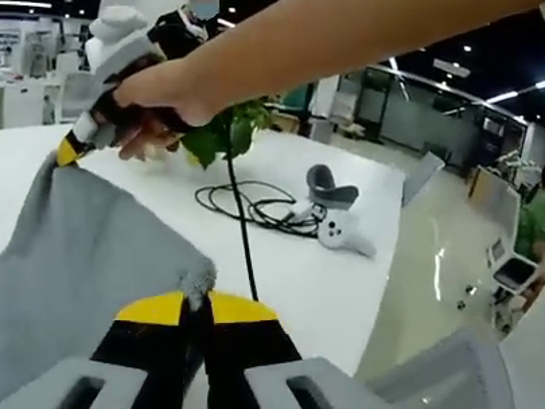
[INFO] d(the surface at (112, 76), the surface at (411, 296)): 91.7 inches
[INFO] the surface at (362, 271) observed depth: 21.2 inches
[INFO] sensor-to-surface at (132, 162) distance: 29.0 inches
[INFO] camera range to the surface at (338, 179): 43.0 inches
[INFO] point-to-point distance the surface at (338, 179)–the surface at (404, 258): 71.2 inches
[INFO] depth at the surface at (404, 258): 97.0 inches
[INFO] more remote of the surface at (112, 76) and the surface at (411, 296): The surface at (411, 296)
[INFO] the surface at (71, 115) distance from lens: 84.2 inches
